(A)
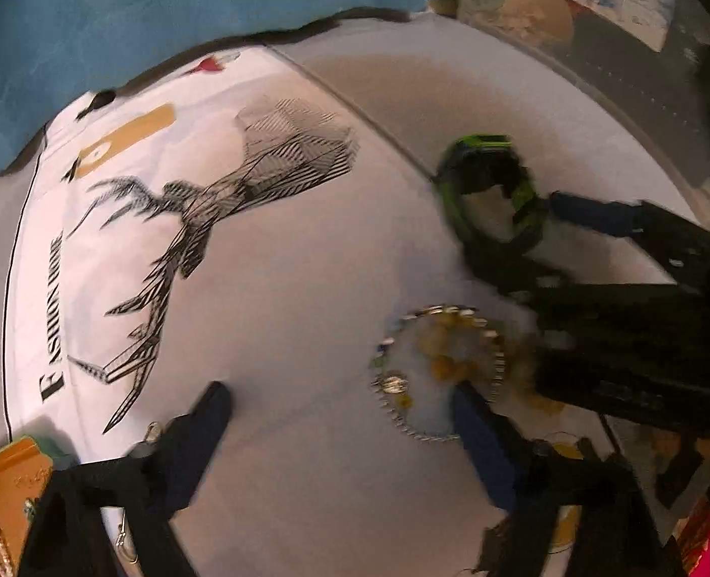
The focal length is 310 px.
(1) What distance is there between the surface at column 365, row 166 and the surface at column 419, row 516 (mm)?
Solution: approximately 181 millimeters
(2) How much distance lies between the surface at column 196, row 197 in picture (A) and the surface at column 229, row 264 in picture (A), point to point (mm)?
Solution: approximately 58 millimeters
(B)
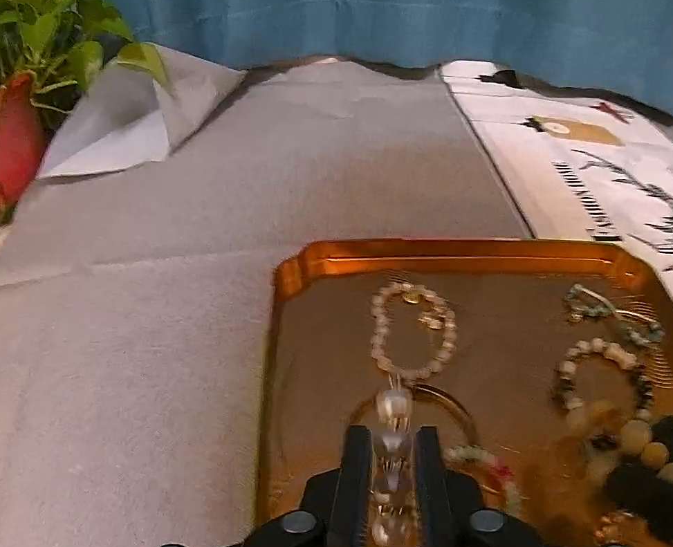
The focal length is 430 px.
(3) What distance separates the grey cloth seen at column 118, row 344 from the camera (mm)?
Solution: approximately 239 millimeters
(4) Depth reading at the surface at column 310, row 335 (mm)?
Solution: approximately 233 millimeters
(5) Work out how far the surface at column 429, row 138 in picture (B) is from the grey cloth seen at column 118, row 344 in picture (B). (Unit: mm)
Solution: approximately 331 millimeters
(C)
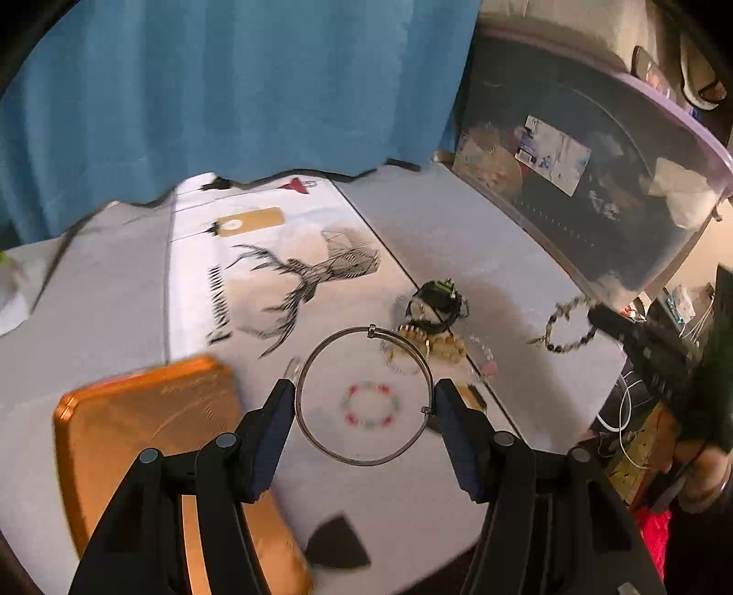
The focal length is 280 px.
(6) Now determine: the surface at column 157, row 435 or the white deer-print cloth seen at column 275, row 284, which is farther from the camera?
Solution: the white deer-print cloth seen at column 275, row 284
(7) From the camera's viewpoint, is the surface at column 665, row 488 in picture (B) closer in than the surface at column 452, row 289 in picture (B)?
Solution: yes
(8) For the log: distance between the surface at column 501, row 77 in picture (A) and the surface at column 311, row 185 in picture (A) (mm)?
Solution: approximately 278 millimeters
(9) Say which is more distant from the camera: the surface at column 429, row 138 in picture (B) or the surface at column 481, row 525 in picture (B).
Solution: the surface at column 429, row 138 in picture (B)
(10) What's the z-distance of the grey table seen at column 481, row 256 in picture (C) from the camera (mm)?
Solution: approximately 445 millimeters
